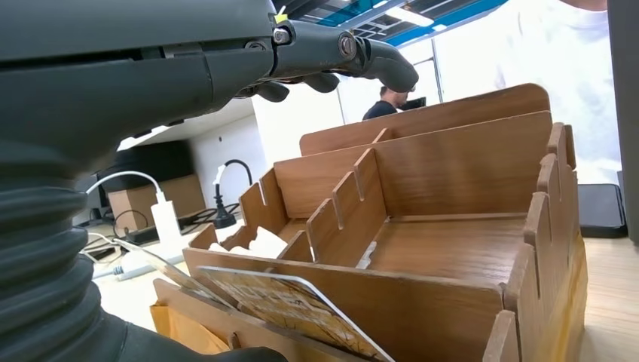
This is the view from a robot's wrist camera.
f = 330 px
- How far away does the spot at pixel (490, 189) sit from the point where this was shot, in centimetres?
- 16.5 cm
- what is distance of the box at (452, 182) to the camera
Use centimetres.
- 17.5 cm
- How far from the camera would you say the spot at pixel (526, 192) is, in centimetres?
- 15.7 cm
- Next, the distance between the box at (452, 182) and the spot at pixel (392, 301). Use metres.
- 0.094 m
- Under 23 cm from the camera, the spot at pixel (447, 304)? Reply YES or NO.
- YES
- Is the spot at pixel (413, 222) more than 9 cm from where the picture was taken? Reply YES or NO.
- YES
